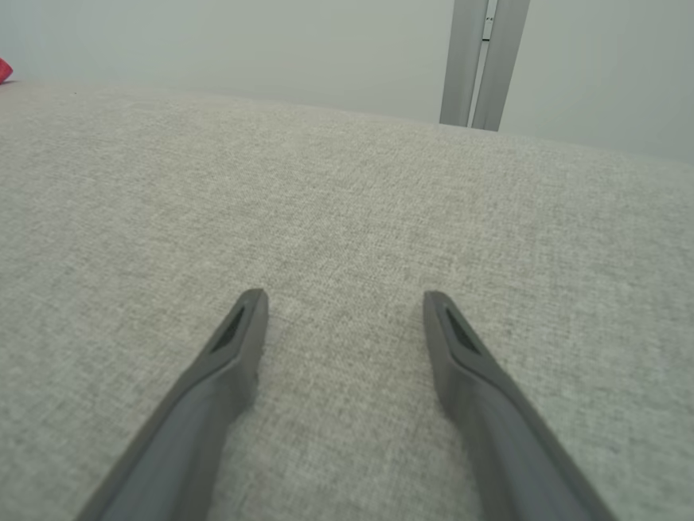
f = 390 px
The surface at (383, 494) sits 74 millimeters from the camera.
Judging by eye, the surface at (112, 406) is 87 millimeters from the camera.
The segment joining the surface at (369, 331) and the surface at (236, 192) has a length of 89 millimeters.
From where the picture was taken, the surface at (525, 240) is about 131 millimeters away.
The surface at (369, 331) appears at a camera distance of 102 millimeters.
